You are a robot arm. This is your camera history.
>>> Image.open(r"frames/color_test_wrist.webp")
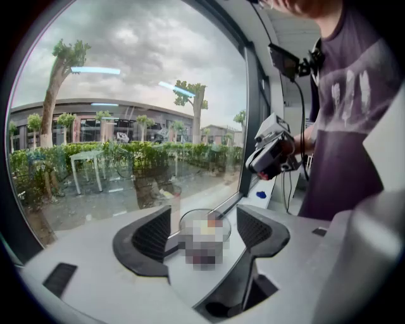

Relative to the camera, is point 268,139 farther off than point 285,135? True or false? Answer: true
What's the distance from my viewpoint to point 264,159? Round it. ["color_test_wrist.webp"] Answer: 18 centimetres
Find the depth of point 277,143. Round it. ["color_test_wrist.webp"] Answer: 18 centimetres
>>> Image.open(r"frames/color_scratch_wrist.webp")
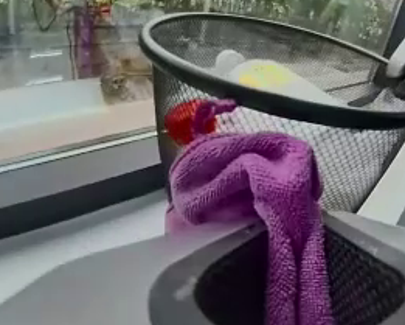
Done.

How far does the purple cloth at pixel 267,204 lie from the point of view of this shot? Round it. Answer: 9 centimetres
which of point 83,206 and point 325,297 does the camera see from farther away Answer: point 83,206
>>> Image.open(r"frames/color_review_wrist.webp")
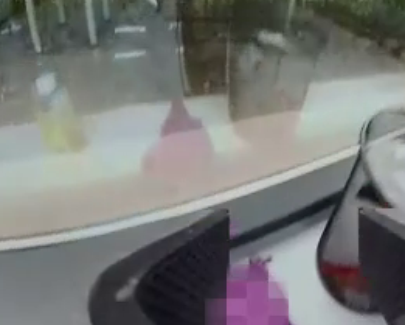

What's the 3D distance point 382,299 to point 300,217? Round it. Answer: 33 centimetres
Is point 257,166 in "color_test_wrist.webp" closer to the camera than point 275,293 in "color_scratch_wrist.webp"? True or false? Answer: false
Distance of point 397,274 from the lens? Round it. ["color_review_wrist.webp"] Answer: 6 centimetres
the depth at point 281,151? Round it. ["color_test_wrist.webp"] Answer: 18 centimetres
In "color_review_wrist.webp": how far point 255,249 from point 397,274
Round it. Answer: 33 centimetres
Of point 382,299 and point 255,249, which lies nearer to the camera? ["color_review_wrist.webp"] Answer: point 382,299
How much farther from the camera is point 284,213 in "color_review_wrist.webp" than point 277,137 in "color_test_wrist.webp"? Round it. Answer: 18 centimetres
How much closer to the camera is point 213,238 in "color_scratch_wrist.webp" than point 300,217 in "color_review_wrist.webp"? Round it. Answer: 30 centimetres
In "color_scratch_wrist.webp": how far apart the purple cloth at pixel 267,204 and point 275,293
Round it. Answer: 4 centimetres
